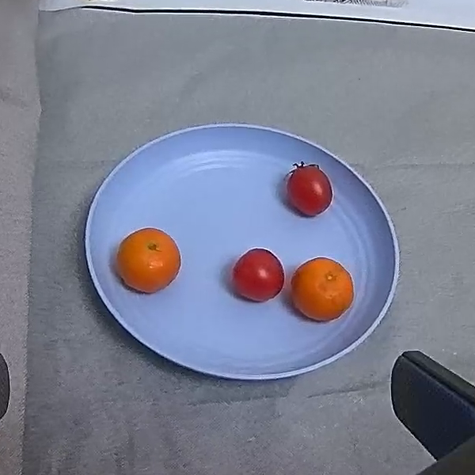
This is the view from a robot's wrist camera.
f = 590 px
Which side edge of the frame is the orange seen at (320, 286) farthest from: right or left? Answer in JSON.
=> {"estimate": "left"}
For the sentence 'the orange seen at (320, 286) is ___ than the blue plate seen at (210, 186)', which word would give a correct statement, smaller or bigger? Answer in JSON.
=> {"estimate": "smaller"}
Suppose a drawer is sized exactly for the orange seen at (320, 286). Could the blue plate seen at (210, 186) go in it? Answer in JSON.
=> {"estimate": "no"}
